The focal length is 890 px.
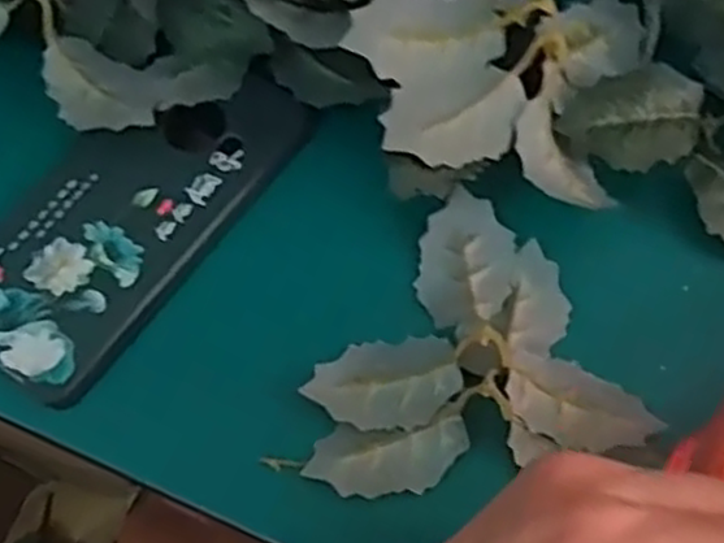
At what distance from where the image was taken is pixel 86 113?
389mm

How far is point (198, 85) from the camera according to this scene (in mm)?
396

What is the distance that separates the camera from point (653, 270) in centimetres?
34.6

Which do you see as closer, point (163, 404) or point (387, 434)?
point (387, 434)

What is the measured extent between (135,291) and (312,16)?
130 millimetres

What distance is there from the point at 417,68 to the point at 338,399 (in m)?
0.127

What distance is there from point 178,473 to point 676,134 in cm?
25.6

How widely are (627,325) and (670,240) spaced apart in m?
0.037

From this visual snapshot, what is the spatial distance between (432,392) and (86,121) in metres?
0.184

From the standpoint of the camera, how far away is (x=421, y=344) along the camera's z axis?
1.132 feet

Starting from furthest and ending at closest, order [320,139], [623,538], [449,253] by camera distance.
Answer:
1. [320,139]
2. [449,253]
3. [623,538]

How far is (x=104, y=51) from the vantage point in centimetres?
42.0

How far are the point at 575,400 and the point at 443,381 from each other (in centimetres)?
5.0

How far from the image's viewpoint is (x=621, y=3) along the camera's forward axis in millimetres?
383

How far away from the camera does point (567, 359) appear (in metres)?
0.341

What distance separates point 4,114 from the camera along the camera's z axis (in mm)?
421

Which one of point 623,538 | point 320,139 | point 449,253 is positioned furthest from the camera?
point 320,139

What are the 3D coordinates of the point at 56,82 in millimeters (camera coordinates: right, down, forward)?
(-124, -76, 394)

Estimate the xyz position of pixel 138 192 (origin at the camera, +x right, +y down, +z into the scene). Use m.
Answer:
(-0.091, -0.031, 0.385)

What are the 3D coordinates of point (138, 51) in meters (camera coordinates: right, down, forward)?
(-0.096, -0.095, 0.415)

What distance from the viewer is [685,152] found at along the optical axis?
342 millimetres

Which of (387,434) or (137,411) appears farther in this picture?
(137,411)
